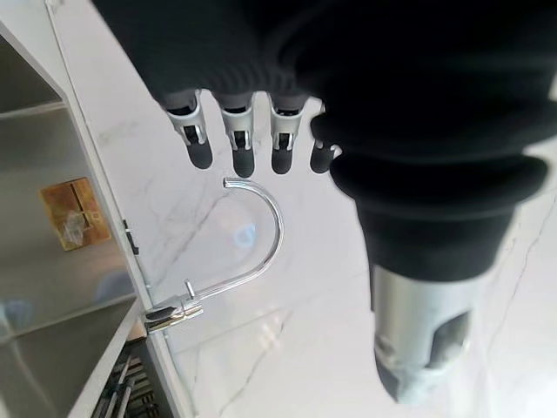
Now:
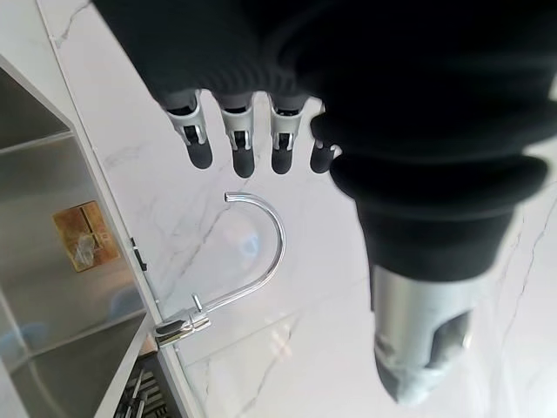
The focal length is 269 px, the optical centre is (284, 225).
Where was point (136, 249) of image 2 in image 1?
[128, 232]
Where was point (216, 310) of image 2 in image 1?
[209, 298]
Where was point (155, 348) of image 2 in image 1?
[144, 334]
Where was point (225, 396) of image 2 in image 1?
[213, 386]
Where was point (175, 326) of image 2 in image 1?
[165, 313]
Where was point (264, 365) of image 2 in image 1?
[254, 356]
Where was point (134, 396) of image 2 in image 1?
[120, 382]
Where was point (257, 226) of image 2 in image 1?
[254, 216]
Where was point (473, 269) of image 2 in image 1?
on the gripper
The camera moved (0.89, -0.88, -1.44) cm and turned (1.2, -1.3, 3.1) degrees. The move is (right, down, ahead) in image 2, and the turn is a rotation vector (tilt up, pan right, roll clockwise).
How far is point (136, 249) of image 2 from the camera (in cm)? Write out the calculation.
Match in image 1: (128, 232)
Lens distortion: small
With the camera's turn undone = (128, 232) rotated by (-1.2, 1.3, -3.1) degrees = (137, 246)
Parallax in y = 246 - 249 = -3 px, too small to triangulate
Depth by eye ~ 58.6 cm
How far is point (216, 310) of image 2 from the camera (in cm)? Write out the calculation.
Match in image 1: (209, 298)
Lens distortion: small
With the camera's turn undone = (209, 298) rotated by (-1.2, 1.3, -3.1) degrees = (219, 307)
Parallax in x = 219 - 216 = 3 px, too small to triangulate
Depth by eye ~ 64.1 cm
